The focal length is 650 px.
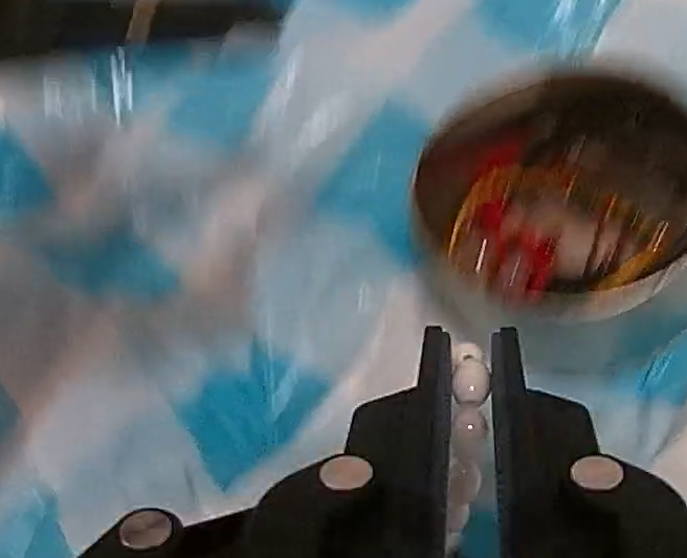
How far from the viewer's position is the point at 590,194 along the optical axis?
0.707 ft

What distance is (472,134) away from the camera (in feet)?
0.709

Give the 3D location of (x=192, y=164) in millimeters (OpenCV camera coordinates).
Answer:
(-69, -49, 281)

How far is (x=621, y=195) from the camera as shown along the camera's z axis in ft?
0.693

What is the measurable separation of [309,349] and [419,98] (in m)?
0.107

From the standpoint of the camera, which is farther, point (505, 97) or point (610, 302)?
point (505, 97)

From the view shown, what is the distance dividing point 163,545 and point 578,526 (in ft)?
0.172

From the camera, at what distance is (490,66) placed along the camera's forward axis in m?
0.251

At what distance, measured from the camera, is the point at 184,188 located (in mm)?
283

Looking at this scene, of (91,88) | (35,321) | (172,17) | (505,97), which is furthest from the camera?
(91,88)

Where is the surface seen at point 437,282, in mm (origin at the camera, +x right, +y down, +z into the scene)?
(33, 1, 228)

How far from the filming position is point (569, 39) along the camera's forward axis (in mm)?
251

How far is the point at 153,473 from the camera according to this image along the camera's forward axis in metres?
0.198

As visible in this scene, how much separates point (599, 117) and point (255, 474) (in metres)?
0.173

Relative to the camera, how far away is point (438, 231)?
195mm

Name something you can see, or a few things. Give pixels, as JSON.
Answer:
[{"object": "thin gold beaded bangle", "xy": [574, 224]}, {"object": "white round-bead bracelet", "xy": [469, 392]}]

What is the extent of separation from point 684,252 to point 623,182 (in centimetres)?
6.9

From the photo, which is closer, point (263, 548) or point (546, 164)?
point (263, 548)
